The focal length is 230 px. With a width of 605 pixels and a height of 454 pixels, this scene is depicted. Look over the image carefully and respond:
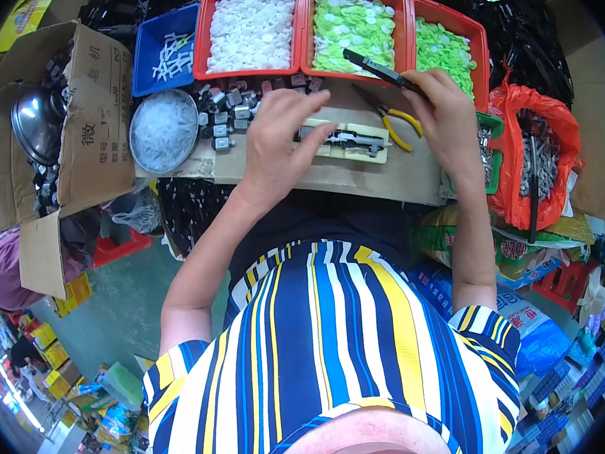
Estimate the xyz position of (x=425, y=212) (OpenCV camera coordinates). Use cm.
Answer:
(65.5, -7.5, 111.5)

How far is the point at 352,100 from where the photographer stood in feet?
0.967

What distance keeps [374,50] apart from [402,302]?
0.322m

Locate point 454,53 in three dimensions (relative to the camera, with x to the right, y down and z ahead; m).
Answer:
(0.245, -0.274, 0.232)

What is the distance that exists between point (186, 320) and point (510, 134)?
54.3cm

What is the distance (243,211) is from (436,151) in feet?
0.711

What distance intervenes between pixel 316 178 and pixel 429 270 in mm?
953

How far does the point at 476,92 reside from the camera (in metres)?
0.239

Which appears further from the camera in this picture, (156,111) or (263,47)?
(156,111)

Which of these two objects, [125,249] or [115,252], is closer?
[115,252]

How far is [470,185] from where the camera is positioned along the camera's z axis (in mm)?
200

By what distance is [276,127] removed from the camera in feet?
0.630

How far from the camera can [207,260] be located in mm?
257

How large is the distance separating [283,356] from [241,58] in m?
0.350

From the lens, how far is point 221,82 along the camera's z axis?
0.270 meters

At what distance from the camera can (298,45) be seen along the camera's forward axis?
0.219 m

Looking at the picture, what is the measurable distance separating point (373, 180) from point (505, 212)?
10.00 inches

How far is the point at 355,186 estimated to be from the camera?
0.326 m

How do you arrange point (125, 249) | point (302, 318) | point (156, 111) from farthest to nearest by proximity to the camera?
point (125, 249) → point (156, 111) → point (302, 318)

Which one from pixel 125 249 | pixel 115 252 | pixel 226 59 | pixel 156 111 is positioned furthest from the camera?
pixel 125 249

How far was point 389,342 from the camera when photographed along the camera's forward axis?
0.179m

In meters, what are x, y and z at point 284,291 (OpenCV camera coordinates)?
(-0.017, 0.063, 0.224)
